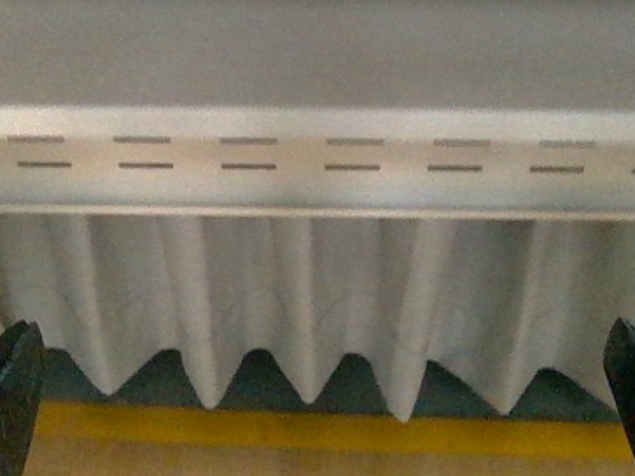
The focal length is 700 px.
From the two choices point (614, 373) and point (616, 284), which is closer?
point (614, 373)

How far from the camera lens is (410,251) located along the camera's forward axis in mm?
762

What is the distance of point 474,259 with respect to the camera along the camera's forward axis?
0.782 m

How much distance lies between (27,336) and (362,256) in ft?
2.219

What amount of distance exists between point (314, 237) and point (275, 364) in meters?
0.180

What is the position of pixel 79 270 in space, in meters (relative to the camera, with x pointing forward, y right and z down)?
(0.720, -0.250, 0.034)

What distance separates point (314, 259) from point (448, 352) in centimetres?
18.9

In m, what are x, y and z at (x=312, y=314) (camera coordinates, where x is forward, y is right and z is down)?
(0.762, -0.007, 0.081)

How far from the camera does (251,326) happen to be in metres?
0.811

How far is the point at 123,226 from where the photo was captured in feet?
2.430

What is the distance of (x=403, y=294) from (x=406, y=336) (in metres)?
0.042

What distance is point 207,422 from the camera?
2.620 ft

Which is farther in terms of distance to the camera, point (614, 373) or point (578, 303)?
point (578, 303)

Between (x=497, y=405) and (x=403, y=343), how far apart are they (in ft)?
0.443

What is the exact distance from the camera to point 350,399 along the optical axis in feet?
2.805

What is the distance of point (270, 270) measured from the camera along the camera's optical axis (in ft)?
2.541

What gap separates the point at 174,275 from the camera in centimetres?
74.0

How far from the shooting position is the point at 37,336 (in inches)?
3.78

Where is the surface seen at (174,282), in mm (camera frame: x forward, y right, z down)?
(746, -154, 48)

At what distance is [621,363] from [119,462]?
73.9 cm
